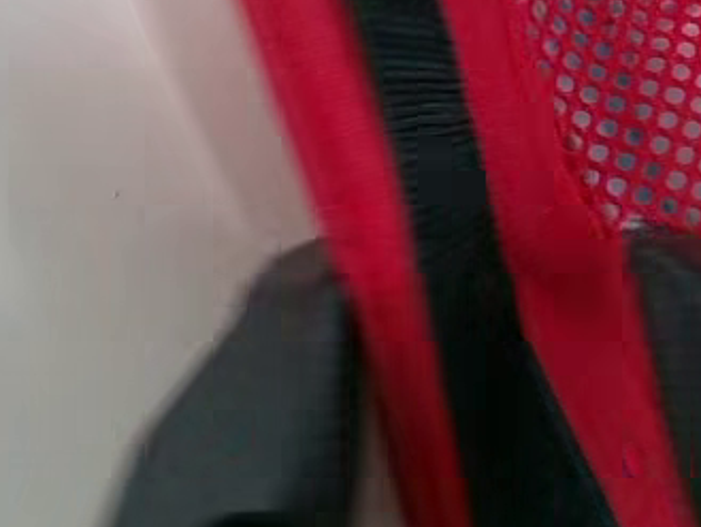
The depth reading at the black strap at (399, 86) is 91 mm.
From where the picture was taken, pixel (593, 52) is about 117 mm away.
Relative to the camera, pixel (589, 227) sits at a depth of 107 mm.
